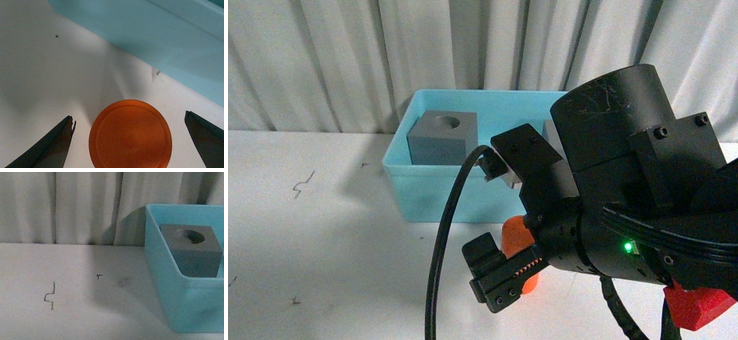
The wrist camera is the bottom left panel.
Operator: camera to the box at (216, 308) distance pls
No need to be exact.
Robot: ~16 inches
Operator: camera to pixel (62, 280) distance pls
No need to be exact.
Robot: ~21 inches
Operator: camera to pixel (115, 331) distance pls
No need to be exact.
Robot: ~17 inches
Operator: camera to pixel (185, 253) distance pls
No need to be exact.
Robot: ~19 inches
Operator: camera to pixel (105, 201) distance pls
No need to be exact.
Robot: ~23 inches
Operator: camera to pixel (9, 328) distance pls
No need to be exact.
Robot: ~17 inches
